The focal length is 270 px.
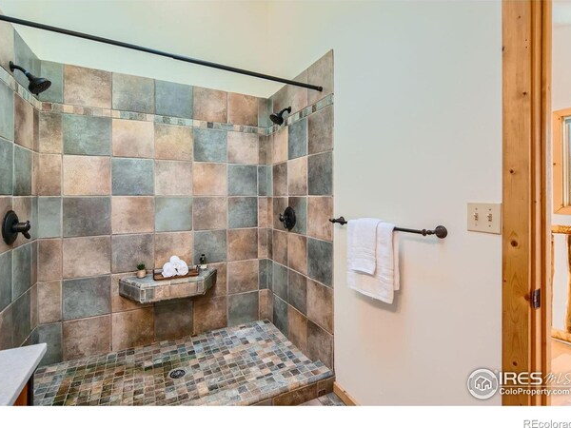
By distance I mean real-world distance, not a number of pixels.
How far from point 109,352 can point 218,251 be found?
1.08m

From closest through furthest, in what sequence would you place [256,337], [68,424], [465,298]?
[68,424]
[465,298]
[256,337]

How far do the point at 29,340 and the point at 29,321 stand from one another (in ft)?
0.40

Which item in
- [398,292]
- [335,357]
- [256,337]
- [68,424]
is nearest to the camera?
[68,424]

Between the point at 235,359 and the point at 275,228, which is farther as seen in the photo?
the point at 275,228

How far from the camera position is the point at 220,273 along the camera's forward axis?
2389 mm

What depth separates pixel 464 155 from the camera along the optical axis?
41.9 inches

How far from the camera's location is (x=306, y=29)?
2.03 m

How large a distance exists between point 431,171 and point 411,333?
751mm

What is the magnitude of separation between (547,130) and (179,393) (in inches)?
83.4

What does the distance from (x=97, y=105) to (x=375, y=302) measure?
7.49ft

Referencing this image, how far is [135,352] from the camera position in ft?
6.67

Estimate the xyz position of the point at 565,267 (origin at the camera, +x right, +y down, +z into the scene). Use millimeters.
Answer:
(2525, 484, 2508)

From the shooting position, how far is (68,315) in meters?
1.91

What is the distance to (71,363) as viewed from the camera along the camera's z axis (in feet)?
6.16

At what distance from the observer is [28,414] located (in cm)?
73

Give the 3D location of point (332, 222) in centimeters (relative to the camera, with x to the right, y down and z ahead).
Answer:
(28, 5, 166)

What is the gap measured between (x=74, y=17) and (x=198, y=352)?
2639mm

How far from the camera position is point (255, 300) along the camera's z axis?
254 cm

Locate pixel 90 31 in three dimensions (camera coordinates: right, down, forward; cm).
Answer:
(-146, -136, 200)

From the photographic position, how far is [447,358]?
114cm

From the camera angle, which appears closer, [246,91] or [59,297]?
[59,297]

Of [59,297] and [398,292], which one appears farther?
[59,297]
